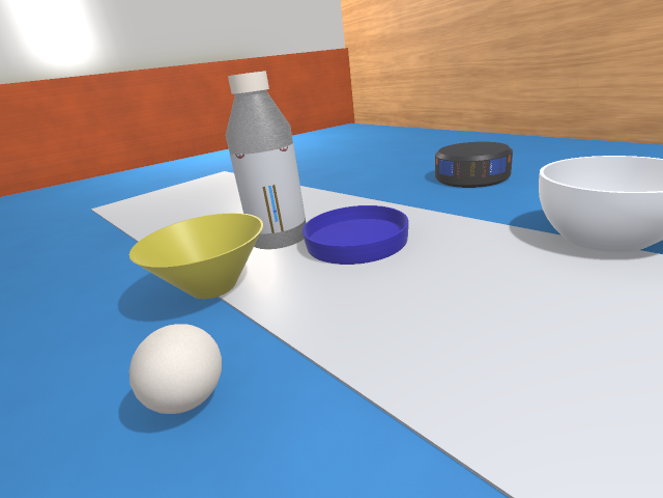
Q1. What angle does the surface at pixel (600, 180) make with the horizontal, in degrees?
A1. about 77 degrees

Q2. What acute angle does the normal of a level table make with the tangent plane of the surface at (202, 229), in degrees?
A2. about 35 degrees

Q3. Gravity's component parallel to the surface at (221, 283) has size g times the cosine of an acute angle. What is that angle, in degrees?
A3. about 35 degrees

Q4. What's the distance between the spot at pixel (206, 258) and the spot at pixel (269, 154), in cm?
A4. about 9.6 cm

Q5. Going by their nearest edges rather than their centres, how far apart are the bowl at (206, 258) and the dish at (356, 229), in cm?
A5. about 4.2 cm

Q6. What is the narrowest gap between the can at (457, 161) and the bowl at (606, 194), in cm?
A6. about 10.3 cm

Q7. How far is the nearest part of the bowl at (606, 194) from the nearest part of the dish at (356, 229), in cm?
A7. about 9.8 cm

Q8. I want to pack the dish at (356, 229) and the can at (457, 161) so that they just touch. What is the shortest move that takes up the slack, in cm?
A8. about 12.3 cm

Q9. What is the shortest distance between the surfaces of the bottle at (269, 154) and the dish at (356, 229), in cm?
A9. about 0.5 cm

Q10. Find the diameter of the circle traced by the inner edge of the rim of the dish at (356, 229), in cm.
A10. about 8.6 cm

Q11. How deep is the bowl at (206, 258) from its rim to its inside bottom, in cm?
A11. about 3.8 cm

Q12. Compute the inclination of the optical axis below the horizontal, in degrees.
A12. about 25 degrees

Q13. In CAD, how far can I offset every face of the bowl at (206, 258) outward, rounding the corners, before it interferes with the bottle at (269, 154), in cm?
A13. about 2.0 cm

